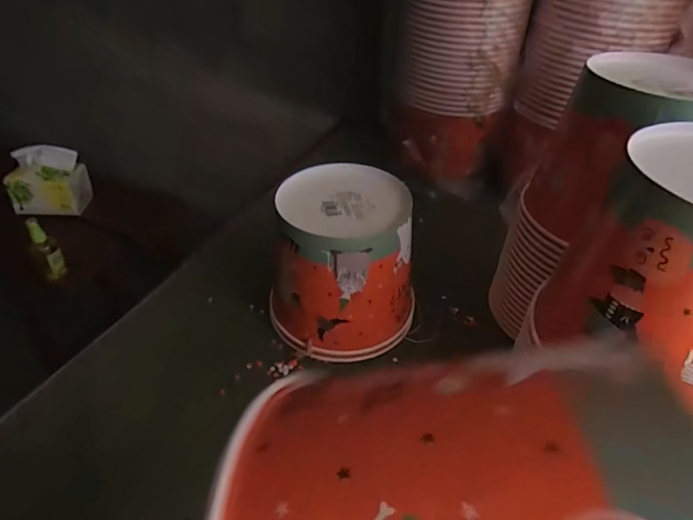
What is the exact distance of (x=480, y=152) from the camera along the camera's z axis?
0.687 meters

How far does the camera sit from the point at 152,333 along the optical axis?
49.9 centimetres

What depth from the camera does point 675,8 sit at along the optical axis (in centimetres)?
50.5

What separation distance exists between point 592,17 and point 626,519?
0.563 m

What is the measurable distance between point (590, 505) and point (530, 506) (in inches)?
0.54

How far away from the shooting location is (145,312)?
1.659 feet

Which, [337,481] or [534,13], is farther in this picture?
[534,13]

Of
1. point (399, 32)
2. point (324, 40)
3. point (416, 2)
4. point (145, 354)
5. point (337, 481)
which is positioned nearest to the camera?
point (337, 481)

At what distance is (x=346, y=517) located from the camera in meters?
0.127

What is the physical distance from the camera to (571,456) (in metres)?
0.119

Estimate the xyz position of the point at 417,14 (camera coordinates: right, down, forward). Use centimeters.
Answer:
(9.2, -31.7, 59.5)

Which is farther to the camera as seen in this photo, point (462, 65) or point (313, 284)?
point (462, 65)

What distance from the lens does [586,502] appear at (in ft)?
0.365

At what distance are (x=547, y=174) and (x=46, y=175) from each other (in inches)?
38.03

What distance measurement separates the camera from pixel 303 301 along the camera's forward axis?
0.445 meters

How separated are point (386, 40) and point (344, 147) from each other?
9.04 inches

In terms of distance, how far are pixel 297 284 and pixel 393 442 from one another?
0.307 meters

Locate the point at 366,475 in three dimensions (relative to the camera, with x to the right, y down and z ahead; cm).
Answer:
(0.6, 6.2, 13.3)

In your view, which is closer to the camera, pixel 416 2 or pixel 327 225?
pixel 327 225

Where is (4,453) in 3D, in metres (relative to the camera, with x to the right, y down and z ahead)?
(-0.292, 0.165, 0.390)

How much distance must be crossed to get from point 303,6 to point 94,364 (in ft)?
2.370

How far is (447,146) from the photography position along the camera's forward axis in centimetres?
68.1

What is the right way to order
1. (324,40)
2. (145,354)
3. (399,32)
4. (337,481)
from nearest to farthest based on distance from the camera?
(337,481) → (145,354) → (399,32) → (324,40)
